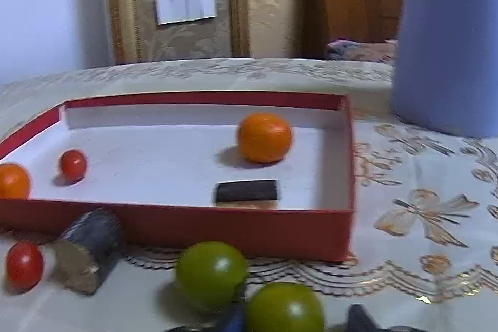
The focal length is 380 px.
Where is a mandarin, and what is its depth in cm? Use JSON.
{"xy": [263, 135], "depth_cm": 27.8}
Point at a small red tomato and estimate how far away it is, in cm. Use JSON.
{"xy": [24, 258], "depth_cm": 17.7}
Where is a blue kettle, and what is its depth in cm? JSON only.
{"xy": [460, 75], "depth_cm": 33.9}
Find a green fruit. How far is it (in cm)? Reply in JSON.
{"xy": [283, 316], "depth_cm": 14.2}
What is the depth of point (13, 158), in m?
0.295
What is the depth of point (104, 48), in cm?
92.1
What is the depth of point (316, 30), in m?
1.164
